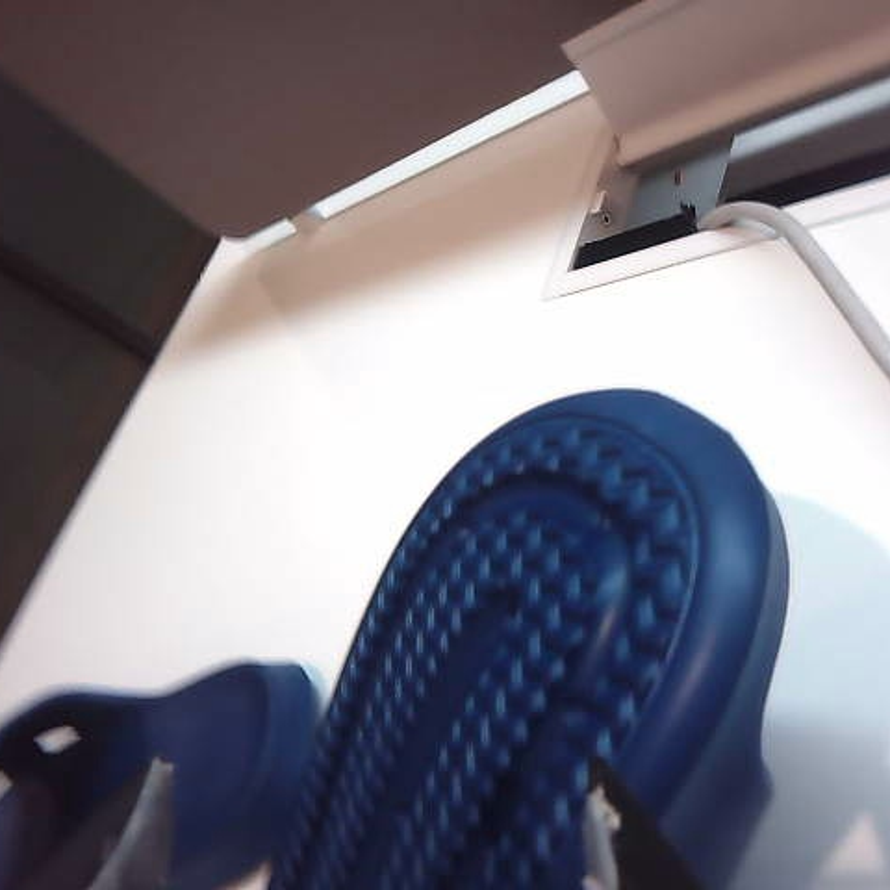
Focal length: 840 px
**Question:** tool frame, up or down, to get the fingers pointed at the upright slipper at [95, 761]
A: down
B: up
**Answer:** A

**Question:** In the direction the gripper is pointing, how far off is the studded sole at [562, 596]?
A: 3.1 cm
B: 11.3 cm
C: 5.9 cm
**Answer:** C

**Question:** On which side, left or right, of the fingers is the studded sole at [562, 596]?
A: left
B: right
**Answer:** B

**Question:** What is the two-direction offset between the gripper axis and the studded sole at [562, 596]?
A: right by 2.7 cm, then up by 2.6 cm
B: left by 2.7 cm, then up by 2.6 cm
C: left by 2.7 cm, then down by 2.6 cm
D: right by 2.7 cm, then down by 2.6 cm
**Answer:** D

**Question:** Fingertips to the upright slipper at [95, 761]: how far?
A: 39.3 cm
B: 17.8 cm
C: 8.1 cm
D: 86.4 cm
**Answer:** A

